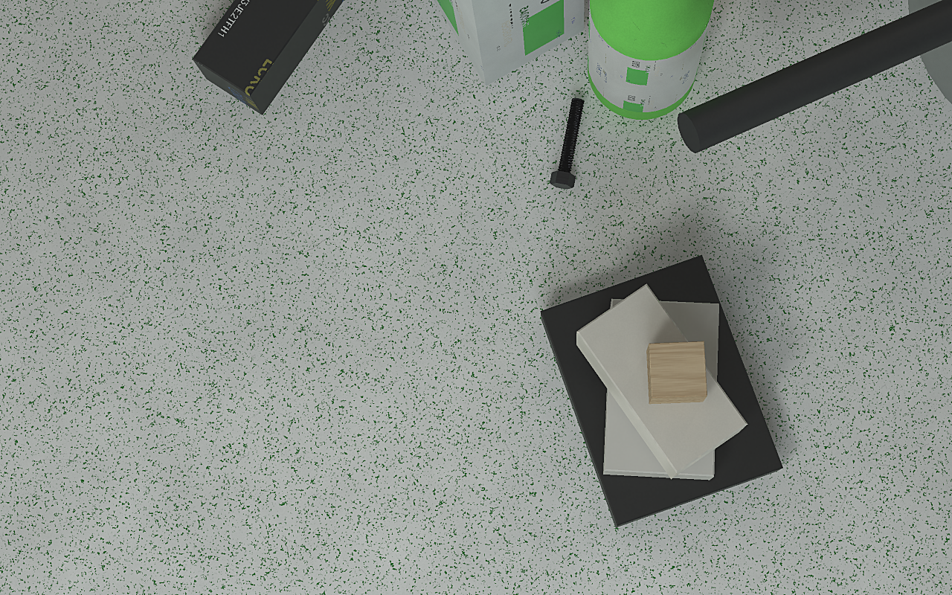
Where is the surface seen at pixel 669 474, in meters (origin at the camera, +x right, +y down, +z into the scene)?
(0.101, 0.092, 0.813)

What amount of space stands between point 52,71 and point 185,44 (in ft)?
0.271

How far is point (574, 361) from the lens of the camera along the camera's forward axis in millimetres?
867

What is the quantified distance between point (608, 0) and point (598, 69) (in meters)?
0.085

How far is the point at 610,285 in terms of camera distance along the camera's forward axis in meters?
0.905

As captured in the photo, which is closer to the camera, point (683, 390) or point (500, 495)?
point (683, 390)

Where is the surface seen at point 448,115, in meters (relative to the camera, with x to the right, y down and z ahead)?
(-0.017, -0.108, 0.929)

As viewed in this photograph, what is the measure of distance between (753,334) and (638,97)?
0.150 meters

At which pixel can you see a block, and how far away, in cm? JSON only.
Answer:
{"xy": [676, 372], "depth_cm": 76.2}

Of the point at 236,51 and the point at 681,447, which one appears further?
the point at 236,51

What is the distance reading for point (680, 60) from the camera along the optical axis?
2.725 ft

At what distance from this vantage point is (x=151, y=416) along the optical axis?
90.7 cm

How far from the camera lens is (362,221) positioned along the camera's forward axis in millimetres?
920

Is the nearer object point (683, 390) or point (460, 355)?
point (683, 390)

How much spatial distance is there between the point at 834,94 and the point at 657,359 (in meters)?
0.246

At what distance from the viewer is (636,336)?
2.604 ft

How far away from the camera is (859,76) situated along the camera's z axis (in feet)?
2.598

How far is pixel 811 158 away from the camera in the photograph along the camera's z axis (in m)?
0.911
